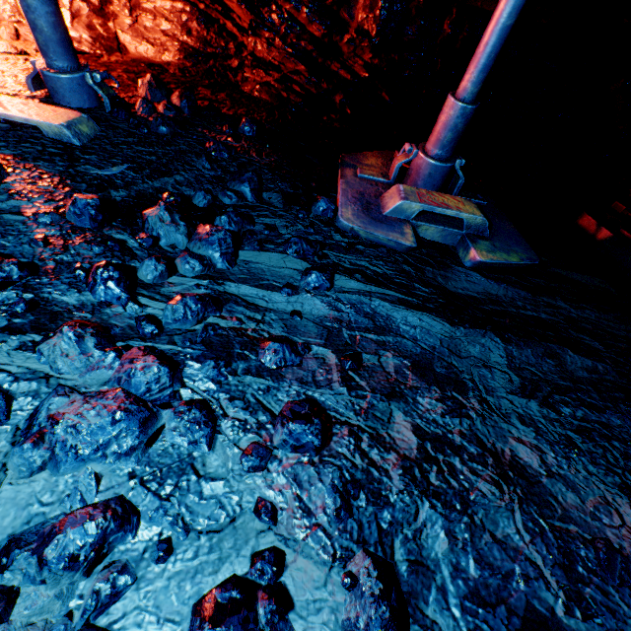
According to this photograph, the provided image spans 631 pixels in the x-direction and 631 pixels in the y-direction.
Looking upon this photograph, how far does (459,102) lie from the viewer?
2.53 meters

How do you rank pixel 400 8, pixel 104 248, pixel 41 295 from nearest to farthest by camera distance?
1. pixel 41 295
2. pixel 104 248
3. pixel 400 8

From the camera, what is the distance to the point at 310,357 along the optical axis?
167 centimetres

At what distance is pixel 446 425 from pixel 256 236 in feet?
5.63

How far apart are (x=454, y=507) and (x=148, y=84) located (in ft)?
14.2

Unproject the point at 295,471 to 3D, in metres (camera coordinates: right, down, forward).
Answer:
(-0.08, 0.62, 1.26)

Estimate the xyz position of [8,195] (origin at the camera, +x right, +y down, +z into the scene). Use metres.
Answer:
(-1.86, -0.73, 1.92)

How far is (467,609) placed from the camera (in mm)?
1077

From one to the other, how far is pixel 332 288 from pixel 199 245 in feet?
2.93

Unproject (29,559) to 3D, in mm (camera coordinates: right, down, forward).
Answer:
(-845, 720, 931)

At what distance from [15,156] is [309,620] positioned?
3083mm

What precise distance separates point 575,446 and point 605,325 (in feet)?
4.48

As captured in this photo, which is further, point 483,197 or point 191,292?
point 483,197

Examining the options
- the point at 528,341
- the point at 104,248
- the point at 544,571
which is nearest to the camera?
the point at 544,571

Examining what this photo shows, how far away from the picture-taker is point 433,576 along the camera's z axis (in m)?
1.12

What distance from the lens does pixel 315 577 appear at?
105 centimetres

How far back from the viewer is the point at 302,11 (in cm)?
385

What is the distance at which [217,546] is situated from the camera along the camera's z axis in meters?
1.08

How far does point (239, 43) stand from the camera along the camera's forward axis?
419cm

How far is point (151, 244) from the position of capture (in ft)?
6.40

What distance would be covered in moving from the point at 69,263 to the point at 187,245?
0.64m

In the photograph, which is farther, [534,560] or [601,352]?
[601,352]

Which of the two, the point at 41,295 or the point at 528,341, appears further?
the point at 528,341
